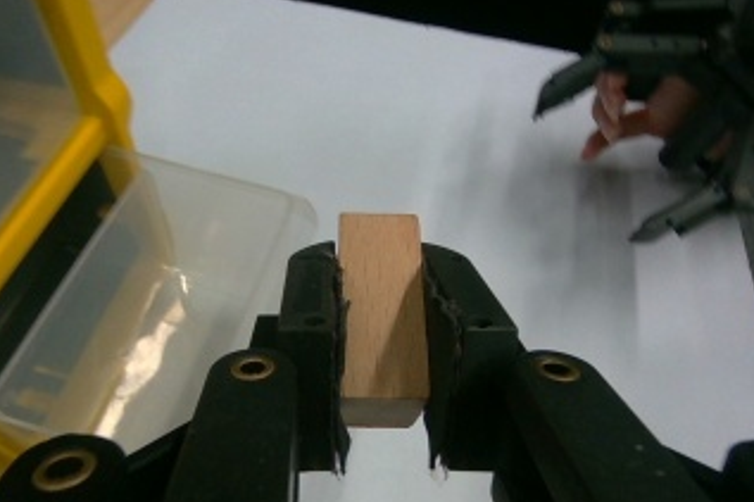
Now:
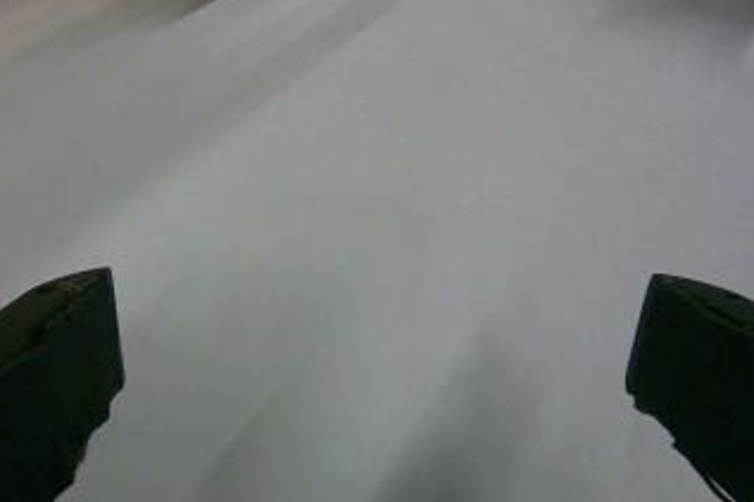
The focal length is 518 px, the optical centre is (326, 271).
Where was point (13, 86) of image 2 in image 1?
out of view
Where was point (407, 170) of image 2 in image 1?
out of view
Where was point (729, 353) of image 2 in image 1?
on the gripper
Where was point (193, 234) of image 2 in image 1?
out of view
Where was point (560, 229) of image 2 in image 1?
out of view
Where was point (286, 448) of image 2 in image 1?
out of view
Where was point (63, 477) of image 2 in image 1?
on the gripper
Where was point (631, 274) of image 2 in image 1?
out of view
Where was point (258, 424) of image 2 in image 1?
out of view
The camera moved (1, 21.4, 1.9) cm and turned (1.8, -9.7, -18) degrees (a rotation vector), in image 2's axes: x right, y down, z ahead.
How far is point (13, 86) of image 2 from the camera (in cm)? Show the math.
Match in image 1: out of view, so can't triangulate
Depth by eye ≈ 19.4 cm
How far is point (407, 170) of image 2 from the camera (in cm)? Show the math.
Match in image 1: out of view, so can't triangulate
Depth by eye ≈ 18.6 cm
